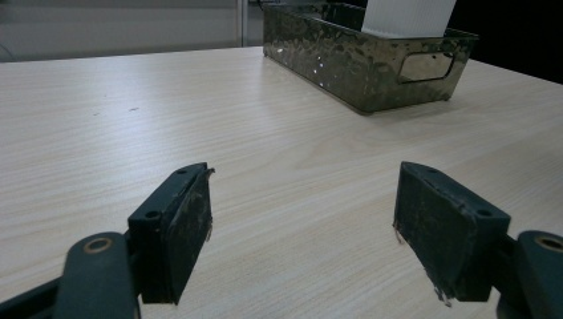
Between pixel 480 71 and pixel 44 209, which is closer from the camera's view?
pixel 44 209

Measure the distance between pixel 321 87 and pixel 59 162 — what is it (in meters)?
0.296

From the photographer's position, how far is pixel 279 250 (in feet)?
0.539

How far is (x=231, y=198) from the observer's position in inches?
7.73

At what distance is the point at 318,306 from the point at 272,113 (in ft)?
0.702

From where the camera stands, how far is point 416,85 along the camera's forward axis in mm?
339

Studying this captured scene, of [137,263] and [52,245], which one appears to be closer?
[137,263]

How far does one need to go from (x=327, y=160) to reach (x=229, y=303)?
0.472ft

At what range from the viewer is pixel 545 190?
0.235 metres

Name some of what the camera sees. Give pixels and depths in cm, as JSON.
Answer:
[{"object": "metal tray", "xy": [345, 60], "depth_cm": 32.9}]

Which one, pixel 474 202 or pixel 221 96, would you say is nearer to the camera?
pixel 474 202

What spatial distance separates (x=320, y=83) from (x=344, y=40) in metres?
0.072

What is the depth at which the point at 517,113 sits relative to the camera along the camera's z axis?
0.378 meters

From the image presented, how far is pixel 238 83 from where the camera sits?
0.382 m

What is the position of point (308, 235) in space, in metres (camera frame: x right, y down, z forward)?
(0.016, 0.046, 0.175)

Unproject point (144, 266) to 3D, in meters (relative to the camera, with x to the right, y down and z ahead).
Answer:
(-0.032, 0.025, 0.067)

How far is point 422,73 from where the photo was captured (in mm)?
332

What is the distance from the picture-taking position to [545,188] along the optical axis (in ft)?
0.779
